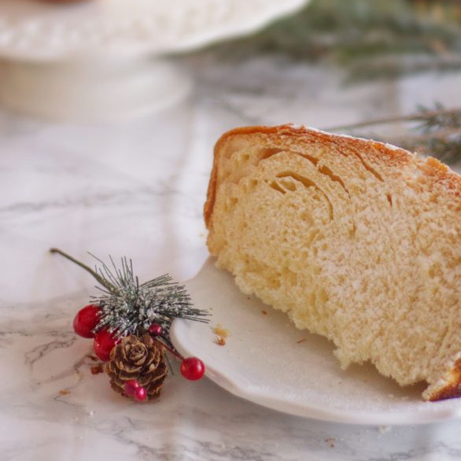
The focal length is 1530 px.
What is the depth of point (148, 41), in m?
0.914
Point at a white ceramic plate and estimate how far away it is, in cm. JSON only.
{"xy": [319, 375], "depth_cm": 67.4}
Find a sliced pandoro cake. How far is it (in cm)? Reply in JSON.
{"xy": [378, 256], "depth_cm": 68.8}
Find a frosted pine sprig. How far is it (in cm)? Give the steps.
Pixel: (138, 298)
Edge pixels: (51, 250), (205, 321)
Size in the image = sqrt((205 - 51)**2 + (321 - 250)**2) = 170 px
Actual size ~ 7.8 cm
Depth = focal length * actual size / size in the image = 1530 * 7.8 / 170 = 70.2 cm
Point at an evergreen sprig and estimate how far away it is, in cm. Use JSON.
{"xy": [379, 35], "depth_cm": 106.2}
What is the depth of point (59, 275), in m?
0.792
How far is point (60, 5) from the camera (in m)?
0.964
